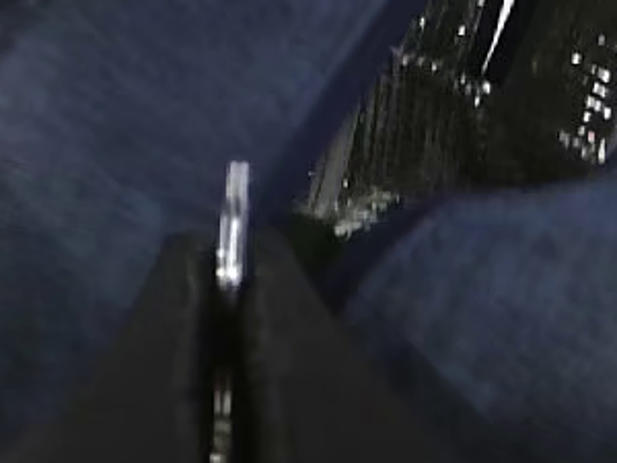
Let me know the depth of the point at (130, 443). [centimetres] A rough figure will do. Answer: around 8 centimetres
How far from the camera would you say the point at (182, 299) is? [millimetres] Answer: around 99 millimetres
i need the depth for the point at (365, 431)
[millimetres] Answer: around 81 millimetres
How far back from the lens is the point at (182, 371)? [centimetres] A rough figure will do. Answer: around 9 centimetres
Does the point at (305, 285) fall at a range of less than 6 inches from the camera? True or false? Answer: true
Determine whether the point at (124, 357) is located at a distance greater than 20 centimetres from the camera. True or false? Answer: false
